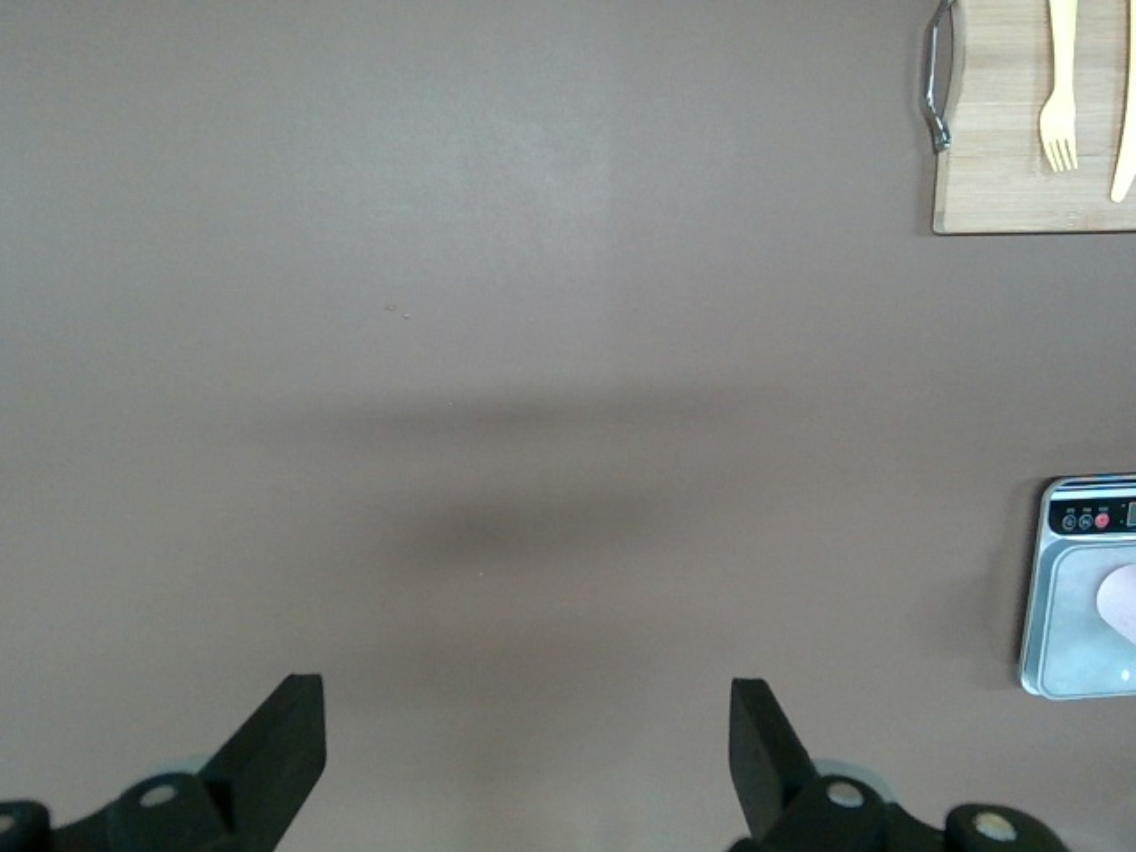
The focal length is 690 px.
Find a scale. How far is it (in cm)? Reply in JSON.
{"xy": [1078, 643], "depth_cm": 58.5}
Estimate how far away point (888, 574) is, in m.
0.595
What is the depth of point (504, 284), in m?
0.519
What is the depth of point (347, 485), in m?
0.545
